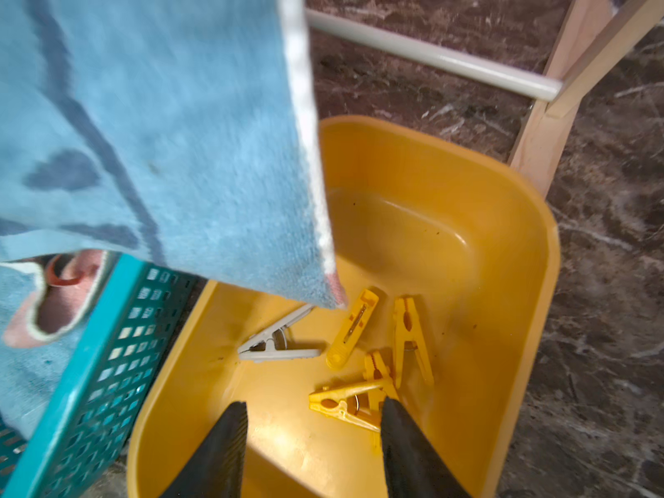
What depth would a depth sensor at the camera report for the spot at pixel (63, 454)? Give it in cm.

10

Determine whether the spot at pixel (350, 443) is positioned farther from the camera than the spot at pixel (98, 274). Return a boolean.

True

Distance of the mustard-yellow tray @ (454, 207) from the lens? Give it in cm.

20

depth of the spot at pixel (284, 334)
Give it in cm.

20

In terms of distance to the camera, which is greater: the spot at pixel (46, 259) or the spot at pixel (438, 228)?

spot at pixel (438, 228)

